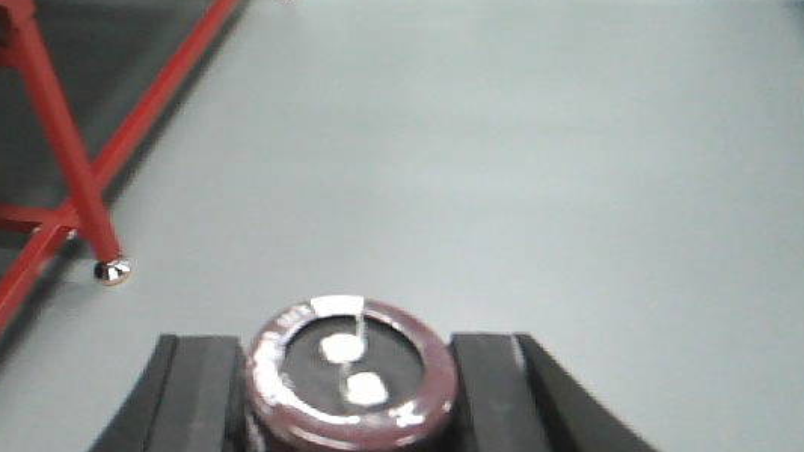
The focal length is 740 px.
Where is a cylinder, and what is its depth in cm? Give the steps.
Position in the image: (352, 383)
Edges: (247, 433), (442, 435)
Apparent span = √((442 − 247)² + (435 − 433)²) = 195 px
Actual span ≈ 3.0 cm
Depth = focal length × actual span / apparent span = 740 × 3.0 / 195 = 11.4 cm
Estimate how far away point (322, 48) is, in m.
2.237
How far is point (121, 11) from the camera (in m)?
2.496
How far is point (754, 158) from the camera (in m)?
1.733
